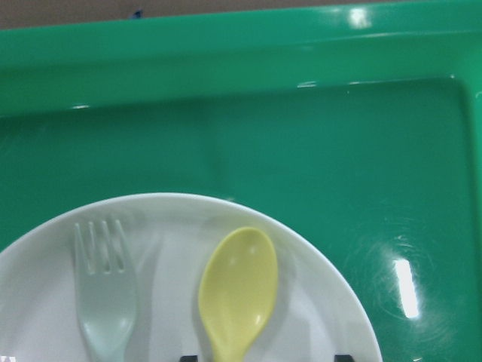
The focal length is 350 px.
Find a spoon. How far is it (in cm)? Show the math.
Location: (238, 286)
Edges: (199, 294), (276, 294)
Apparent size = 276 − 199 = 77 px
True size ≈ 3.3 cm
Distance from the camera = focal length × true size ÷ apparent size = 350 × 3.3 ÷ 77 = 15.0 cm
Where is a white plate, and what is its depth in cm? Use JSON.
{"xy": [318, 322], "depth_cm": 16.0}
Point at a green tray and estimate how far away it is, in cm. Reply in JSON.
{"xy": [332, 118], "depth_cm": 16.5}
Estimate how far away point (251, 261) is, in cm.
15.0
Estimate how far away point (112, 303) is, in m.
0.149
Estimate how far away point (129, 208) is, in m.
0.141
